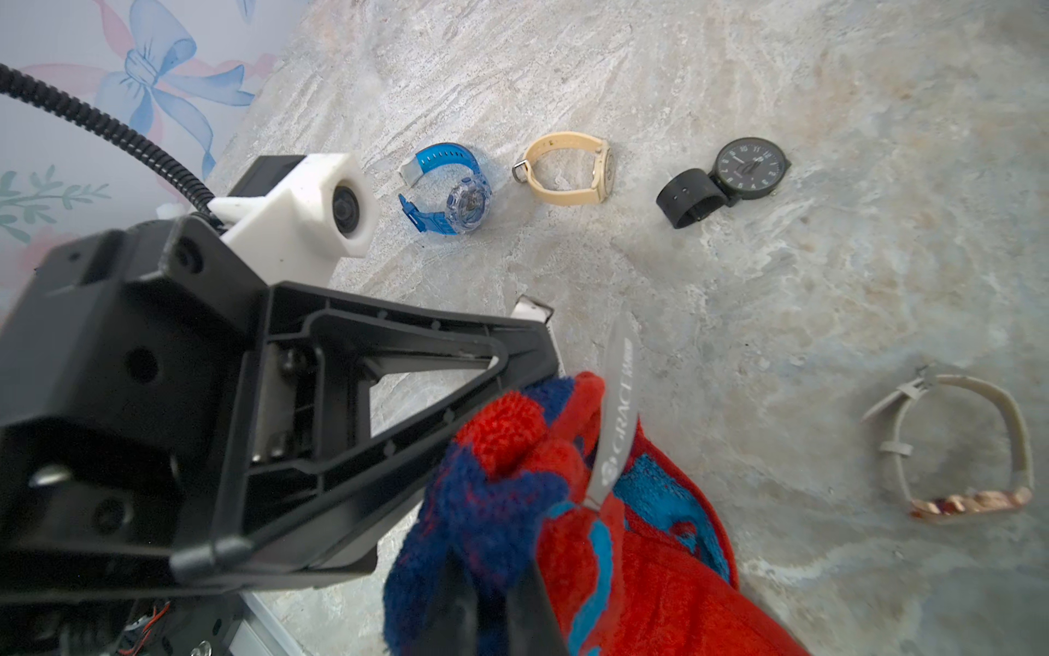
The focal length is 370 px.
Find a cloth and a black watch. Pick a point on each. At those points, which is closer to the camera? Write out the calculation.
Cloth: pixel (635, 563), depth ≈ 19.1 cm
Black watch: pixel (752, 162), depth ≈ 23.5 cm
Comparison: 19.1 < 23.5
Answer: cloth
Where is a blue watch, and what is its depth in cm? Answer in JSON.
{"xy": [464, 212], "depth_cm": 28.2}
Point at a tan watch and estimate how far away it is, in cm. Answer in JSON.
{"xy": [563, 140], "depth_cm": 28.4}
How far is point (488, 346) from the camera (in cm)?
10.1
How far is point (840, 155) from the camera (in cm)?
22.9
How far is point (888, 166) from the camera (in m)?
0.219
